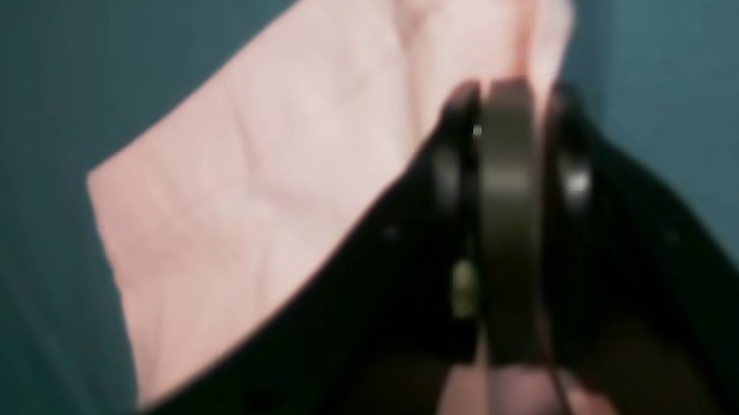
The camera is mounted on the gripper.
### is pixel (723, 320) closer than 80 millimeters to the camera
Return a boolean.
True

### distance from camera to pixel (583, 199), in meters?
0.090 meters.

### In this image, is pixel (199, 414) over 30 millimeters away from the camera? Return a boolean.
True

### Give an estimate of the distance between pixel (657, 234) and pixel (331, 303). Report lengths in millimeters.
39 millimeters.

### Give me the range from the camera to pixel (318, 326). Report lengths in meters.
0.073 meters.

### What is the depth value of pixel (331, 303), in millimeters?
77 millimeters.

